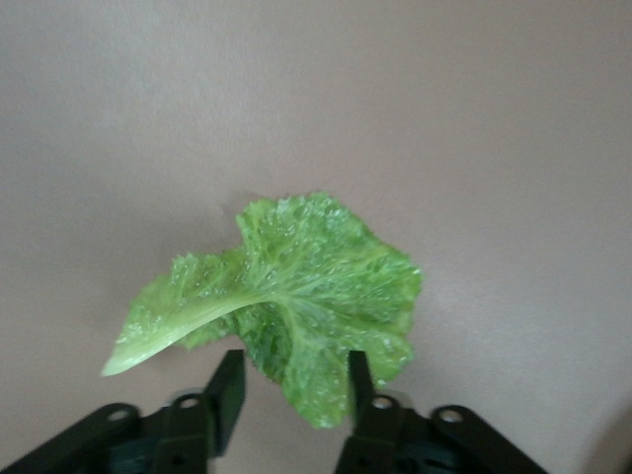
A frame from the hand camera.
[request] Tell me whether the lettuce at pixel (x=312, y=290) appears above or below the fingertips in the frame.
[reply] The lettuce at pixel (x=312, y=290) appears above the fingertips in the frame.
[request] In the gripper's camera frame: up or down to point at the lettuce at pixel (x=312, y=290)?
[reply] Up, in the camera frame.
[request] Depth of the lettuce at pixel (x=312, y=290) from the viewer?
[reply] It's roughly 217 millimeters from the lens.
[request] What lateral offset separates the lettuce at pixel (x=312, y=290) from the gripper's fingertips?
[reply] I'd say 6 millimeters to the right.
